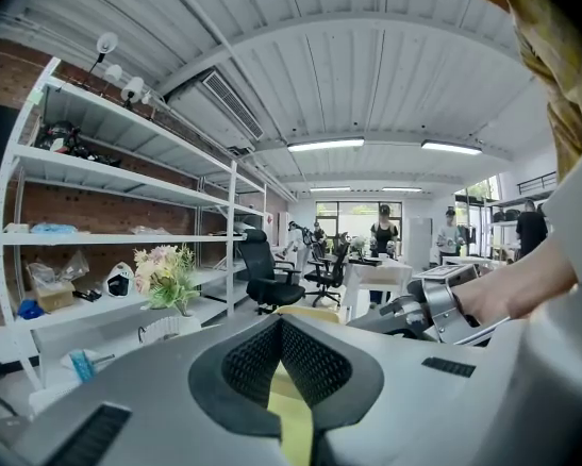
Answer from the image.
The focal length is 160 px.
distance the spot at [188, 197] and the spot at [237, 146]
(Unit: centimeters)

171.4 cm

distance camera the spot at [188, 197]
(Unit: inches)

57.5 in

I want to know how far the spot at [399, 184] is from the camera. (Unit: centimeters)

508.2 cm

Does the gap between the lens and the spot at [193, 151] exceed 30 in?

yes

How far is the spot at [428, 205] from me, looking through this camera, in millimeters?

5615 mm

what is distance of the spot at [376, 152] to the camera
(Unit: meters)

3.415 m

